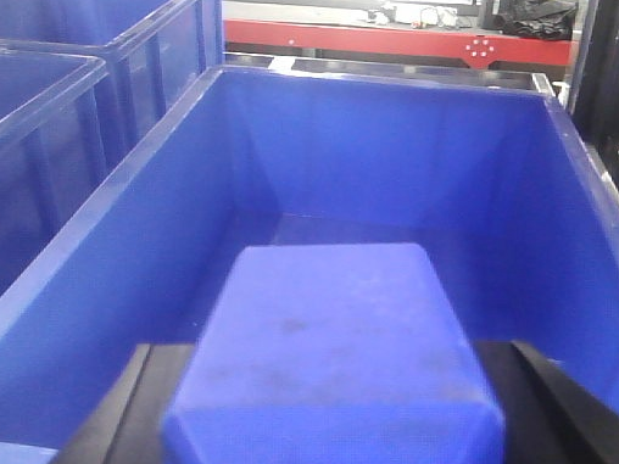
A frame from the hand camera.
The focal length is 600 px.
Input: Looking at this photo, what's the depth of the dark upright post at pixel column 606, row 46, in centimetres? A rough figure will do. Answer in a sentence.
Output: The estimated depth of the dark upright post at pixel column 606, row 46 from the camera is 87 cm.
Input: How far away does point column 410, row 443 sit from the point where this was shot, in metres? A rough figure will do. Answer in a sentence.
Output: Looking through the camera, point column 410, row 443 is about 0.07 m away.
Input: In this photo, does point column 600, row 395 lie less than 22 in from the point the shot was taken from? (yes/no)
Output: Yes
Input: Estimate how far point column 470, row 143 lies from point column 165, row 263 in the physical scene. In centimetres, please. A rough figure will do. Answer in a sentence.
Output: The 3D distance between point column 165, row 263 and point column 470, row 143 comes to 34 cm.
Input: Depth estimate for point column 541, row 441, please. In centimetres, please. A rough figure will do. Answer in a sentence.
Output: In camera coordinates, point column 541, row 441 has a depth of 8 cm.
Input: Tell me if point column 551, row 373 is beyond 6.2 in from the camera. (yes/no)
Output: No
